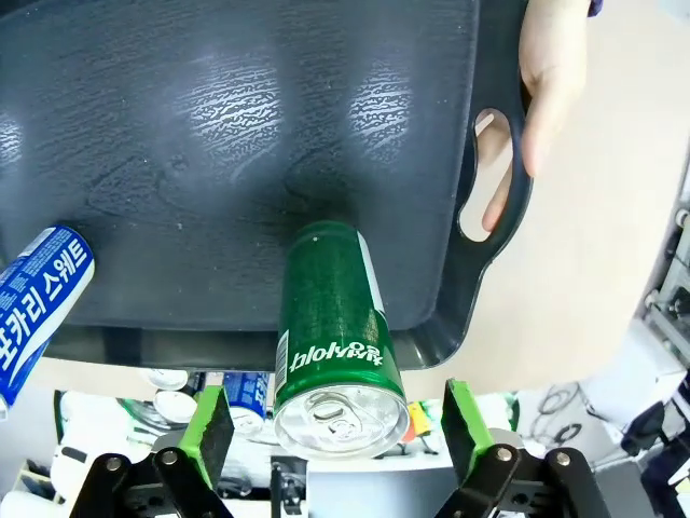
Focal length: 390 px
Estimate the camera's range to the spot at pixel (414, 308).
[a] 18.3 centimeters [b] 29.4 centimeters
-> [b] 29.4 centimeters
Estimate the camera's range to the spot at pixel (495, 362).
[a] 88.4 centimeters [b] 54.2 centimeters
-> [b] 54.2 centimeters
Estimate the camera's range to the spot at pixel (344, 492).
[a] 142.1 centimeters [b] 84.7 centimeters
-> [b] 84.7 centimeters
